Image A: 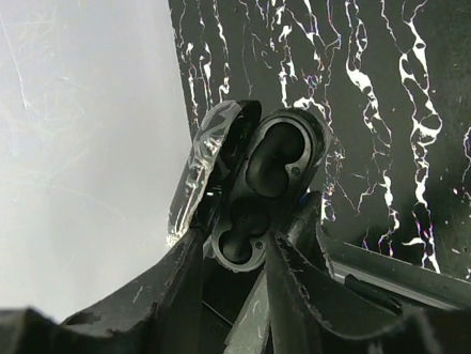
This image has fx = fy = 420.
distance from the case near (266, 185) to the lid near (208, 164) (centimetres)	2.2
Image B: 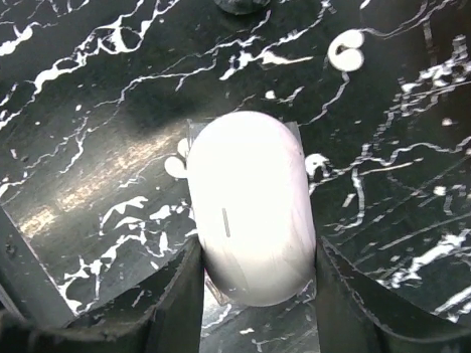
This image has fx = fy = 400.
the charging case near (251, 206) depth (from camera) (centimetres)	12.3
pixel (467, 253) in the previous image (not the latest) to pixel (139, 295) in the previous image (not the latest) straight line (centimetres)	34.1
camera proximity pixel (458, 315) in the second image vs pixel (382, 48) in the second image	pixel (458, 315) in the second image
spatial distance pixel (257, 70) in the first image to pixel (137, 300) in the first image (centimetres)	43.5
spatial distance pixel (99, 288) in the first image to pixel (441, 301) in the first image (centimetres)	49.3
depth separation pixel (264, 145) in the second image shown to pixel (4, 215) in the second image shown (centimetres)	16.0
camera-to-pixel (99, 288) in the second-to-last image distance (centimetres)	65.7
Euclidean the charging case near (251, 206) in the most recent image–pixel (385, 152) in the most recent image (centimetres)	17.9
